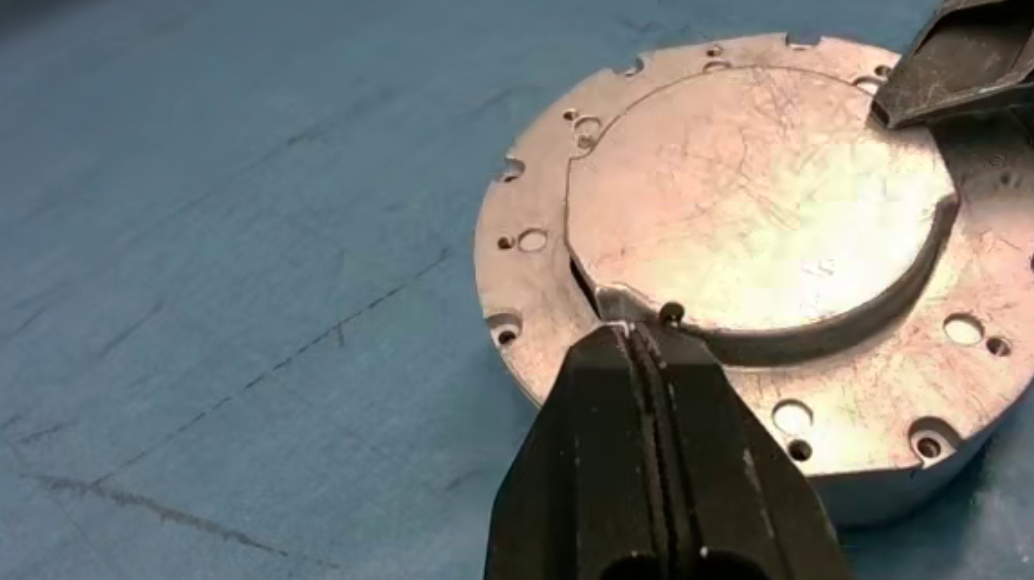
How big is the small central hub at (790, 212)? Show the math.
Actual size: about 6.1 cm
Edge pixels: (568, 212), (953, 212)
Size in the image = 953 - 568 = 385 px
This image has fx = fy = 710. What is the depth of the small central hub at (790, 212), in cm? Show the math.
Depth = focal length * actual size / size in the image = 710 * 6.1 / 385 = 11.2 cm
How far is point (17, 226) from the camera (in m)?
0.234
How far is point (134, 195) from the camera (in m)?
0.233
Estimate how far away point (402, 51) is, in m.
0.270
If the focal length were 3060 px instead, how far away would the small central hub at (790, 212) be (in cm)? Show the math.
Depth = focal length * actual size / size in the image = 3060 * 6.1 / 385 = 48.5 cm
